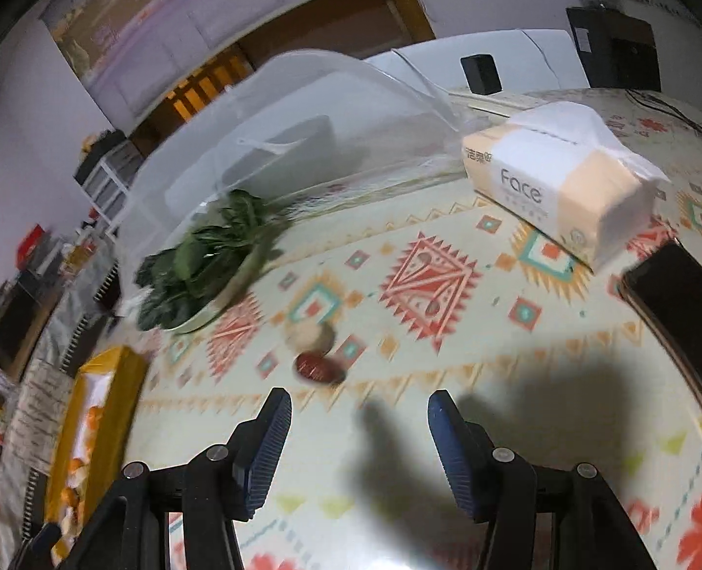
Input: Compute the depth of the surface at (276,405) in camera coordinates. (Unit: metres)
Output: 0.100
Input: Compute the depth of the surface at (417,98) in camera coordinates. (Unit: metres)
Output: 0.251
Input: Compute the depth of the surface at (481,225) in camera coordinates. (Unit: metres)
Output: 0.220
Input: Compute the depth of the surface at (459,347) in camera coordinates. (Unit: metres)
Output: 0.162
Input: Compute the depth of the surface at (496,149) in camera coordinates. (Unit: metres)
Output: 0.186
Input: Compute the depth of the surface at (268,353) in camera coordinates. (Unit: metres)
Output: 0.228
